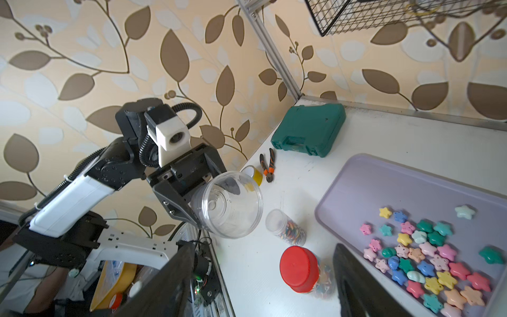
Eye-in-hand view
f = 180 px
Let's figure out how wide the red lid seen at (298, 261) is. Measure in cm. ~7 centimetres
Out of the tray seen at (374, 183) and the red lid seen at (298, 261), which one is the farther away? The tray
